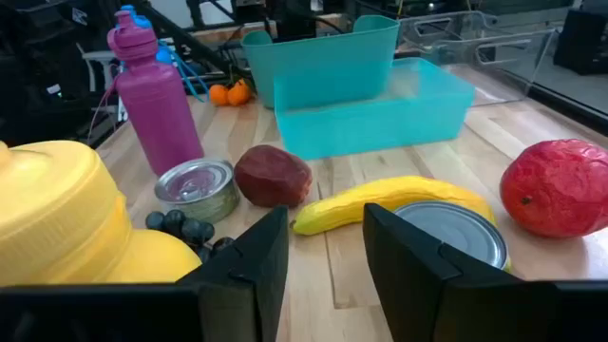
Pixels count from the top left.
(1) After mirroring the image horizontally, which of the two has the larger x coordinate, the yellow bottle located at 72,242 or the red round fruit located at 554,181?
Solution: the yellow bottle
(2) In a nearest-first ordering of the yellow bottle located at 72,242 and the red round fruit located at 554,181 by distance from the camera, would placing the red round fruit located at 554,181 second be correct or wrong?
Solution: correct
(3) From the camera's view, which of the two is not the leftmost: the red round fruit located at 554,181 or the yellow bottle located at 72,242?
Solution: the red round fruit
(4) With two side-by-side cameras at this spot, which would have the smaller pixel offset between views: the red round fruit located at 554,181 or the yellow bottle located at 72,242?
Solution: the red round fruit
